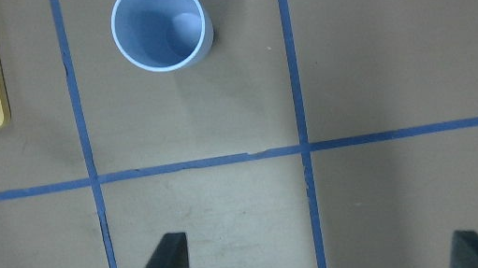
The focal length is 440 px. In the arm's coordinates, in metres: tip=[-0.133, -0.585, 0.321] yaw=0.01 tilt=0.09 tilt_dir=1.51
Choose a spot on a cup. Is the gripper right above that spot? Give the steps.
Cup: at (162, 29)
Where the gripper would land: (303, 137)
Error right in the picture ≈ -0.146 m
Error up in the picture ≈ 0.116 m
Picture right, in the arm's axes = (cos(yaw), sin(yaw)) = (cos(0.01), sin(0.01)) = (1.000, 0.010)
Picture up, in the arm's axes = (-sin(yaw), cos(yaw)) = (-0.010, 1.000)
Move = error right * picture right + error up * picture up = -0.146 * (1.000, 0.010) + 0.116 * (-0.010, 1.000) = (-0.147, 0.115) m
New position = tip + move = (-0.133, -0.585) + (-0.147, 0.115) = (-0.280, -0.470) m
Length of the move = sqrt((-0.147)^2 + 0.115^2) = 0.187 m
Lined up (within 0.02 m)? 0.187 >= 0.02, so no
